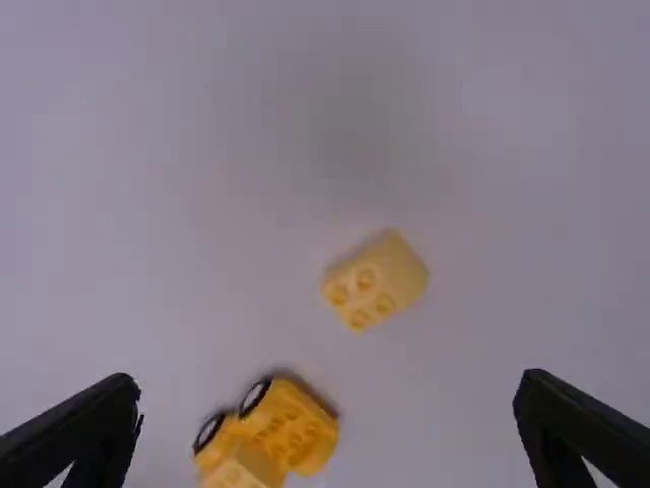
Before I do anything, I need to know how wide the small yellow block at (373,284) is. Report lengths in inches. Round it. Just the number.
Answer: 2
